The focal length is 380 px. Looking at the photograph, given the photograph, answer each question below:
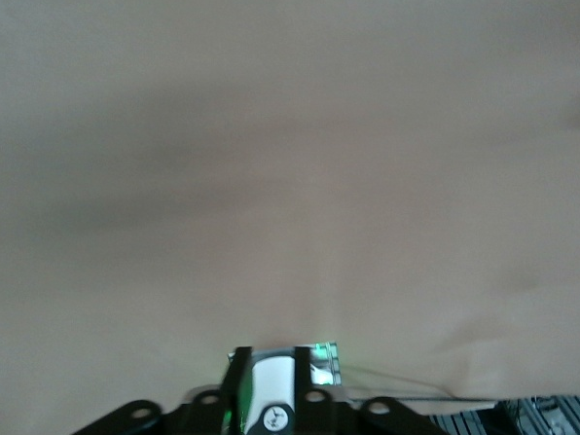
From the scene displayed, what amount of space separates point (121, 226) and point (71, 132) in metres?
0.135

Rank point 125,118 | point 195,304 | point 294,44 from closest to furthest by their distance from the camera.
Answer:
point 294,44
point 125,118
point 195,304

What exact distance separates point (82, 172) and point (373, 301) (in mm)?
458

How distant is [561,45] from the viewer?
417 millimetres

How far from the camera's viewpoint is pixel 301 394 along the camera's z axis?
120 mm

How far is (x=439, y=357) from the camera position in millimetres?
672

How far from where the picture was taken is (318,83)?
43.5cm

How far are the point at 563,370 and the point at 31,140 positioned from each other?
0.951 meters

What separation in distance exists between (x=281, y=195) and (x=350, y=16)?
224mm

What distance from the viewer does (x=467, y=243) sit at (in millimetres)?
549

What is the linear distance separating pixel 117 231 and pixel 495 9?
536 millimetres

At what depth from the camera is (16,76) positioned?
427mm

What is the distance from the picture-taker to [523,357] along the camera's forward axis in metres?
0.677

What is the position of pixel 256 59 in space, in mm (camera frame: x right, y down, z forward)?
(-37, -175, 422)

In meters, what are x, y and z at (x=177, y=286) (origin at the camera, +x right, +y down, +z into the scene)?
(-0.173, 0.107, 0.580)

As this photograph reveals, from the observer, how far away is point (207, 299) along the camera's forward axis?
1.949 feet

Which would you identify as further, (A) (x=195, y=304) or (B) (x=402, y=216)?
(A) (x=195, y=304)

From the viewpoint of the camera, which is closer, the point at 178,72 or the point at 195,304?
the point at 178,72

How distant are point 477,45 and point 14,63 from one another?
51.2 centimetres

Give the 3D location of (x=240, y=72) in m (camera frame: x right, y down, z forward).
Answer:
(-0.055, -0.163, 0.428)

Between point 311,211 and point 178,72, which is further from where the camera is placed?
point 311,211

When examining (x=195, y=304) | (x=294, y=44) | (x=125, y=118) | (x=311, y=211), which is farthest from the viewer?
(x=195, y=304)

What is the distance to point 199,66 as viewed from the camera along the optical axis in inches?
16.73
